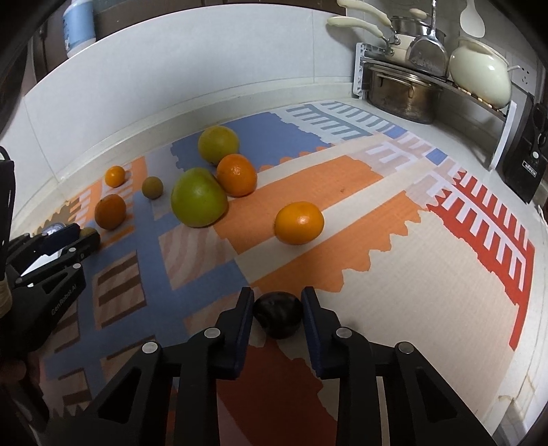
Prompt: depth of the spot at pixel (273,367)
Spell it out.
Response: Ten centimetres

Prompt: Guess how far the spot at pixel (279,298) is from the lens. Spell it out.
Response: Eleven centimetres

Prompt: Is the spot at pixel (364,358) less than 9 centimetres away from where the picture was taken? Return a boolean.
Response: True

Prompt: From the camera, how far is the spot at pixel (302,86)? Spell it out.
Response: Thirty-eight centimetres

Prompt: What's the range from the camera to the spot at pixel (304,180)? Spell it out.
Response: Twenty-one centimetres

